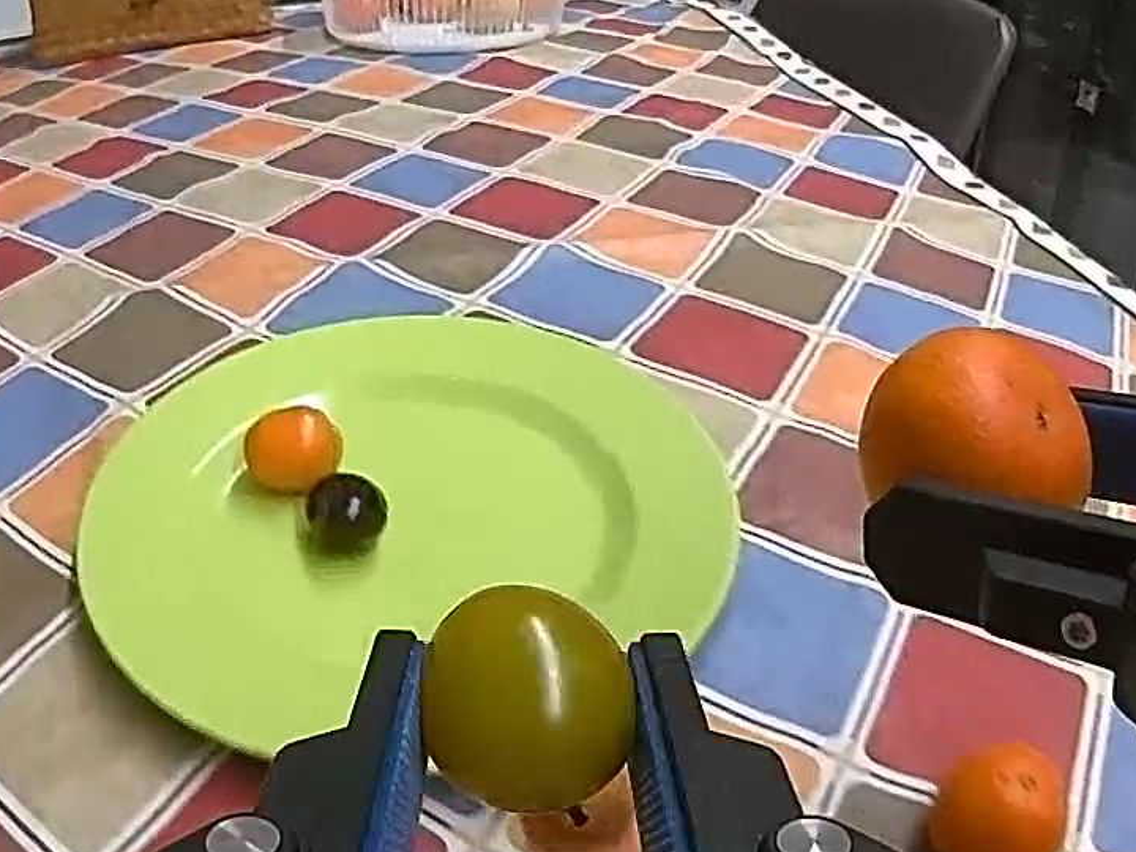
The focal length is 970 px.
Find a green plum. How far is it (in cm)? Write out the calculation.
Location: (526, 696)
Edge pixels: (527, 586), (527, 814)
Span in pixels = 814 - 586 = 228 px
Actual span ≈ 2.7 cm
Distance from the camera = focal length × actual span / span in pixels = 970 × 2.7 / 228 = 11.5 cm
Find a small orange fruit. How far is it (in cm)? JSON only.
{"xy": [289, 444], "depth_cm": 32.7}
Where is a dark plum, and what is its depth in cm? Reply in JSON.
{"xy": [344, 515], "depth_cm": 30.6}
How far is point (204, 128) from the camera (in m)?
0.677
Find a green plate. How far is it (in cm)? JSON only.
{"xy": [538, 448], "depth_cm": 36.4}
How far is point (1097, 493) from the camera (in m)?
0.148
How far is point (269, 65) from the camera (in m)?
0.810
